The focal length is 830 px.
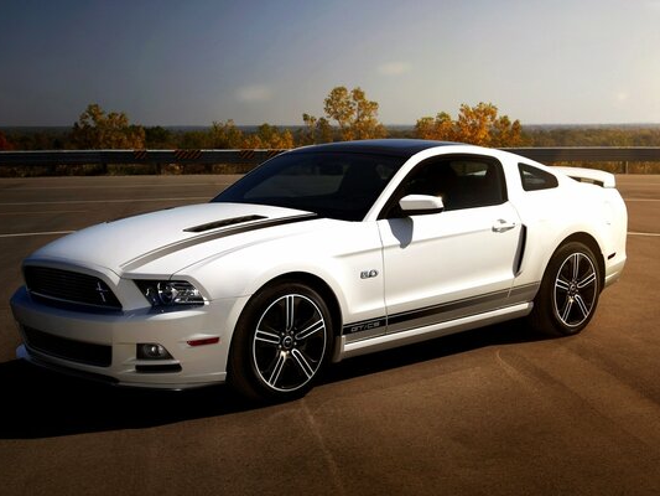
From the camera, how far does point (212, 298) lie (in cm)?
468

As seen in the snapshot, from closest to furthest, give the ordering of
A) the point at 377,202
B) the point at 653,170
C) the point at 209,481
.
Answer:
the point at 209,481 < the point at 377,202 < the point at 653,170

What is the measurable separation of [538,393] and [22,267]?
3.42 meters

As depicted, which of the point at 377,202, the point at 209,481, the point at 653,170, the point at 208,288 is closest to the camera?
the point at 209,481

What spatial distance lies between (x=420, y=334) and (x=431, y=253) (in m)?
0.58

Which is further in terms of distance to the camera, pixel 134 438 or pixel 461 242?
pixel 461 242

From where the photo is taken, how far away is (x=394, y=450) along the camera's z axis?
4.35 meters

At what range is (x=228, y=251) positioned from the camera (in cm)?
487

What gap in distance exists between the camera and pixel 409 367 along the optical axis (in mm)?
5891

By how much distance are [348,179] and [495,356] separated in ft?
5.61

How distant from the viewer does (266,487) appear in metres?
3.90

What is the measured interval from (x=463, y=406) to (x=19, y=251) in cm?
848

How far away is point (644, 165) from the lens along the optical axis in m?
38.1

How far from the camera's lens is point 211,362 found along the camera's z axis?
4768mm

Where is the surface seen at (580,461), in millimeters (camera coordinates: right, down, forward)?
(1261, 1077, 4202)

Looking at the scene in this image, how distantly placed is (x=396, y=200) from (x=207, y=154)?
2818 cm

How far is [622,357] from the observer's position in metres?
6.12

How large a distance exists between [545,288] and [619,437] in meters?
2.15

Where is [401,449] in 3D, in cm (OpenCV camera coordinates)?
(38, 106, 437)

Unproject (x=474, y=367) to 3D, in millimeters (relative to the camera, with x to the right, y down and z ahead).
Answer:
(1025, 845, 5882)

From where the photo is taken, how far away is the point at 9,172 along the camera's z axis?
33506 mm

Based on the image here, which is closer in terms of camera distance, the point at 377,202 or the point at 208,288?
the point at 208,288

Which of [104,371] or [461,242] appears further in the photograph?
[461,242]
